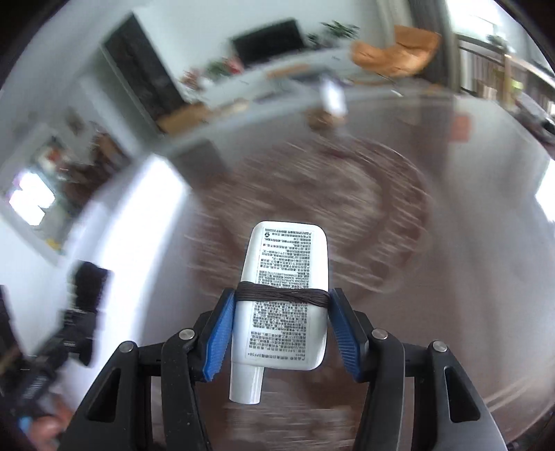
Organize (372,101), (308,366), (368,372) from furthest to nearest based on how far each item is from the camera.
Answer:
(372,101)
(308,366)
(368,372)

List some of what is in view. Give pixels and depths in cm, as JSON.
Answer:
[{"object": "white sunscreen tube", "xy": [281, 329], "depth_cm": 10.1}]

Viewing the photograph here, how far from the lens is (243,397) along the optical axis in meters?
0.10

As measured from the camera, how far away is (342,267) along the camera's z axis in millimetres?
227

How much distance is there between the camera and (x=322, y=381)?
6.54 inches

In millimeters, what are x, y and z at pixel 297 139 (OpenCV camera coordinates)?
(35, -204, 409)

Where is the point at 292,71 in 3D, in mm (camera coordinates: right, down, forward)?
(149, -2077, 2075)

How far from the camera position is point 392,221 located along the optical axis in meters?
0.24

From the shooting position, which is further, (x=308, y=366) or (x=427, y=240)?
(x=427, y=240)

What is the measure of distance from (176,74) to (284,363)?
3.56m

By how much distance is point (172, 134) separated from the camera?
2.60 meters

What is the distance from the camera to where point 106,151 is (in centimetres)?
284.7

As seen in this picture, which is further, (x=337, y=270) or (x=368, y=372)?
(x=337, y=270)

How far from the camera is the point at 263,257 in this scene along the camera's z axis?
0.12 meters

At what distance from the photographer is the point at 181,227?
365 millimetres

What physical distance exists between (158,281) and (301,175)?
0.967ft

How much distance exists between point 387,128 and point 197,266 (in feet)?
1.40

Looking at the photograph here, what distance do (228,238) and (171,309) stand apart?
0.14 metres
